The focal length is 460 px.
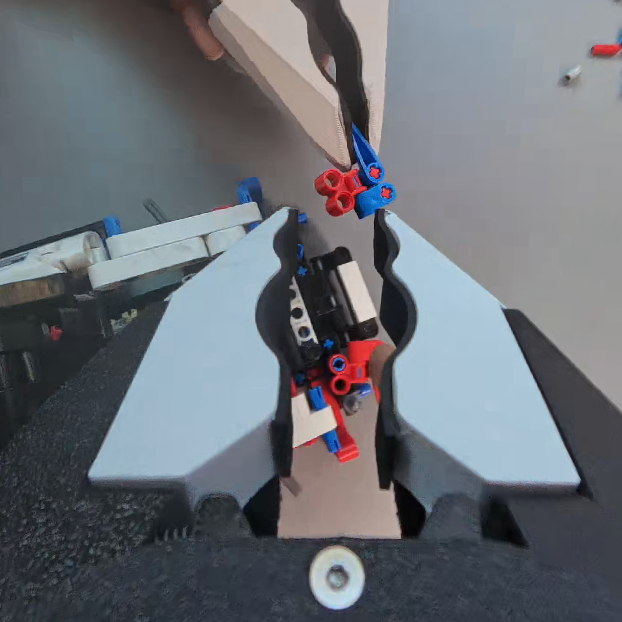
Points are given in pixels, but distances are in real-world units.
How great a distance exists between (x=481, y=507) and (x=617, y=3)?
0.985ft

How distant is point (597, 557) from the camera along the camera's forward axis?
0.186ft

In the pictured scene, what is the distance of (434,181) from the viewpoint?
0.215 metres

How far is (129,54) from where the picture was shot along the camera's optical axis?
0.209 meters

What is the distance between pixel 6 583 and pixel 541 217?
0.232m

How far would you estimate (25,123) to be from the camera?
0.669 feet

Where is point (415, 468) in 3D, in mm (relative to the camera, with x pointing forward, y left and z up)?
(74, -17, -24)

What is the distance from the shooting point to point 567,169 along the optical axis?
0.723 ft

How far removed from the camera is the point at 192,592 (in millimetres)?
53

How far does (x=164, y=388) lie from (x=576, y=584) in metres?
0.062

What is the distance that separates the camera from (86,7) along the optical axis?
209 millimetres

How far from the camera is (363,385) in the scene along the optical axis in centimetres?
19.0

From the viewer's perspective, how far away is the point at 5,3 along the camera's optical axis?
20.6cm

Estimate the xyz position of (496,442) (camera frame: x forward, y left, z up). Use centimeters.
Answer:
(6.9, -2.8, -1.9)

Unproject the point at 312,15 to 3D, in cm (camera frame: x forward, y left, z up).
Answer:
(15.6, -0.1, 10.9)

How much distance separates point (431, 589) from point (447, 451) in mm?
20
